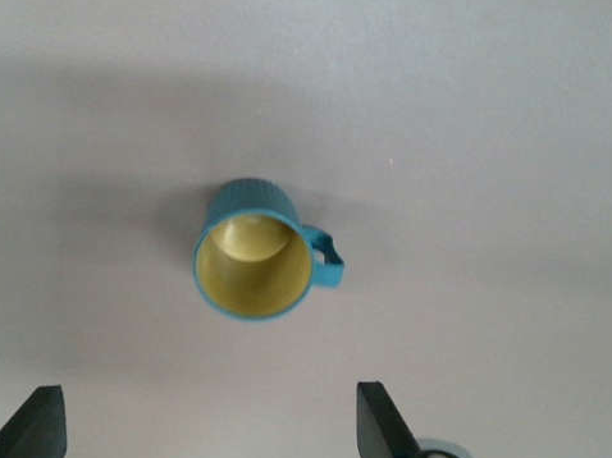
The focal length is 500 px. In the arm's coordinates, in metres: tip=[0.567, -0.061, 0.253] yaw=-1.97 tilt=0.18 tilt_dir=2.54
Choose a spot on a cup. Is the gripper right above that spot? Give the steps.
Cup: pixel (256, 264)
Where the gripper would land: (238, 195)
Offset right in the image ≈ 0.015 m
Offset up in the image ≈ -0.057 m
Image right, in the arm's axes = (cos(yaw), sin(yaw)) = (cos(-1.97), sin(-1.97)) = (-0.389, -0.921)
Image up, in the arm's axes = (-sin(yaw), cos(yaw)) = (0.921, -0.389)
Move = offset right · image right + offset up · image up = 0.015 · (-0.389, -0.921) + (-0.057) · (0.921, -0.389) = (-0.058, 0.008) m
Target = tip + move = (0.567, -0.061) + (-0.058, 0.008) = (0.509, -0.053) m
Distance to move = √((-0.058)² + 0.008²) = 0.059 m
Lined up (within 0.02 m)? 0.059 ≥ 0.02, so no
